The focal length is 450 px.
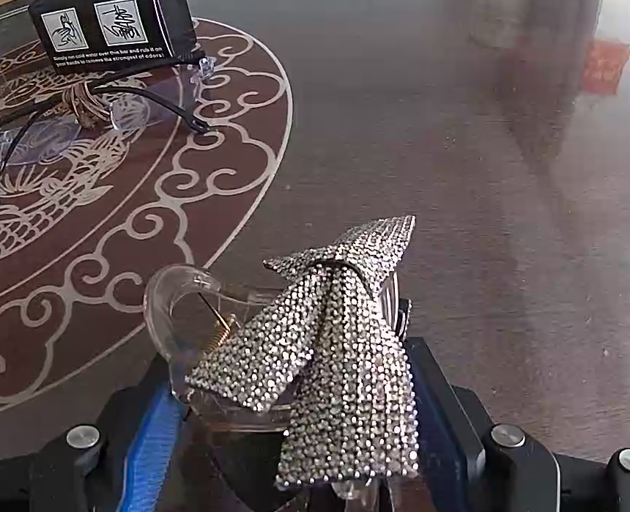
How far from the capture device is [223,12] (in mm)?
292

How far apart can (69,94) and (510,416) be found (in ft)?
0.748

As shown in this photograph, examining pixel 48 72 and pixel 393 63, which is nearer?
pixel 393 63

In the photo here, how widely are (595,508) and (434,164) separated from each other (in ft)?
0.479

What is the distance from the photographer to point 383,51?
24.0cm

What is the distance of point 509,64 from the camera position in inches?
9.02

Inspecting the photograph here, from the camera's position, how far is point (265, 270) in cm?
15.4

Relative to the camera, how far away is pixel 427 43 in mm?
245

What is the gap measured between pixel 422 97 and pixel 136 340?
0.171 meters

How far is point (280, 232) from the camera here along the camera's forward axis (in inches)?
6.46

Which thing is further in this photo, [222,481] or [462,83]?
[462,83]

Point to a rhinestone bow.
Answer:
(339, 352)

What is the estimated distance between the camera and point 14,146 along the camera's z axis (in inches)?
7.88

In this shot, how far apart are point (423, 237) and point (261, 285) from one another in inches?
2.34

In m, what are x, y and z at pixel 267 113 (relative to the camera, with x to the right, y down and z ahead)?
(-0.022, -0.068, 0.209)

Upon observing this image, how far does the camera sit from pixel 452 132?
19.3 cm

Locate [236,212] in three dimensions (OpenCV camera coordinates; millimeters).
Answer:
(-30, -17, 171)

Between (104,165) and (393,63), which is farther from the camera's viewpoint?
(393,63)
